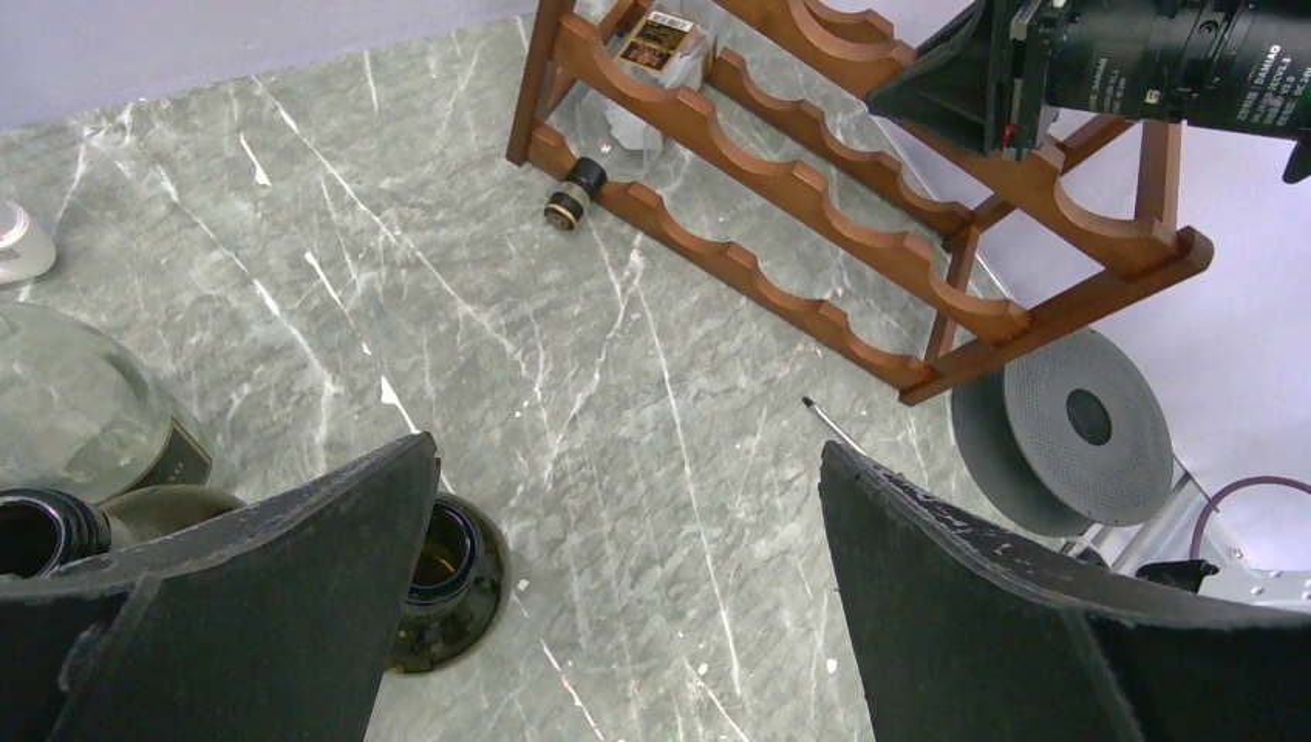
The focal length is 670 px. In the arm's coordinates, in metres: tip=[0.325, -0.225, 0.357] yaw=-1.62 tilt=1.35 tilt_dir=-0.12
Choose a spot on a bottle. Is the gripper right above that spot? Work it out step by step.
Bottle: at (102, 439)
Where the gripper would land: (474, 610)
Gap right in the picture ≈ -0.178 m
Gap up in the picture ≈ 0.046 m
Picture right, in the arm's axes = (cos(yaw), sin(yaw)) = (cos(-1.62), sin(-1.62)) = (-0.049, -0.999)
Picture up, in the arm's axes = (-sin(yaw), cos(yaw)) = (0.999, -0.049)
Move = gap right · picture right + gap up · picture up = -0.178 · (-0.049, -0.999) + 0.046 · (0.999, -0.049) = (0.055, 0.176) m
New position = tip + move = (0.325, -0.225) + (0.055, 0.176) = (0.380, -0.049) m
Distance to move = √(0.055² + 0.176²) = 0.184 m
Lined up (within 0.02 m)? 0.184 ≥ 0.02, so no
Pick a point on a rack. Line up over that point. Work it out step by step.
Rack: at (1149, 254)
Where the gripper would land: (474, 610)
Gap right in the picture ≈ 0.345 m
Gap up in the picture ≈ 0.194 m
Picture right, in the arm's axes = (cos(yaw), sin(yaw)) = (cos(-1.62), sin(-1.62)) = (-0.049, -0.999)
Picture up, in the arm's axes = (-sin(yaw), cos(yaw)) = (0.999, -0.049)
Move = gap right · picture right + gap up · picture up = 0.345 · (-0.049, -0.999) + 0.194 · (0.999, -0.049) = (0.177, -0.354) m
New position = tip + move = (0.325, -0.225) + (0.177, -0.354) = (0.502, -0.579) m
Distance to move = √(0.177² + (-0.354)²) = 0.396 m
Lined up before the move (within 0.02 m)? 0.396 ≥ 0.02, so no
